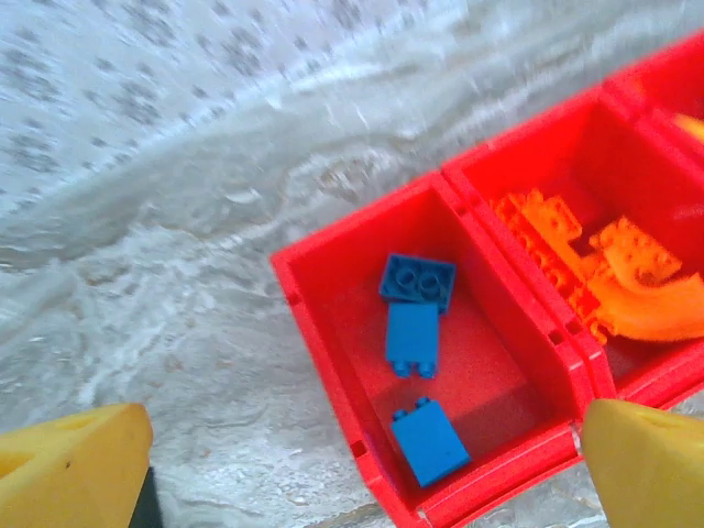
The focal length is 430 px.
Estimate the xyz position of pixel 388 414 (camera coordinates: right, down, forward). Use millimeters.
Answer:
(21, 99, 286)

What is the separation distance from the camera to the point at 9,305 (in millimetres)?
392

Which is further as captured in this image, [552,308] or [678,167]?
[678,167]

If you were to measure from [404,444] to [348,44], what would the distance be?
400 millimetres

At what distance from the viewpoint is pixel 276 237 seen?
367mm

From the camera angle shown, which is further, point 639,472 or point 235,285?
point 235,285

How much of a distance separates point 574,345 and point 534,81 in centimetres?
27.3

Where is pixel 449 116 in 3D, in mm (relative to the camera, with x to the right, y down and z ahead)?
(83, -134, 387)

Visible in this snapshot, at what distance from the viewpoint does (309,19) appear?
427mm

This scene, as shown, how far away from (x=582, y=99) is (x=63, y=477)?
312 mm

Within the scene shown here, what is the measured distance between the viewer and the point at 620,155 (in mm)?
282

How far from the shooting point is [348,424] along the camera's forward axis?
0.218 m

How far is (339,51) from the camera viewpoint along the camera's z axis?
455mm

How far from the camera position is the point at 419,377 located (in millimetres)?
293

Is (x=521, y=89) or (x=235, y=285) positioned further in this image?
(x=521, y=89)

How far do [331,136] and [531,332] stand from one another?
26.0cm

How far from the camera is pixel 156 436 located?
31.3 cm

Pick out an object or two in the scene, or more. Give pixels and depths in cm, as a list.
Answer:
- curved arch (649, 314): 26.0 cm
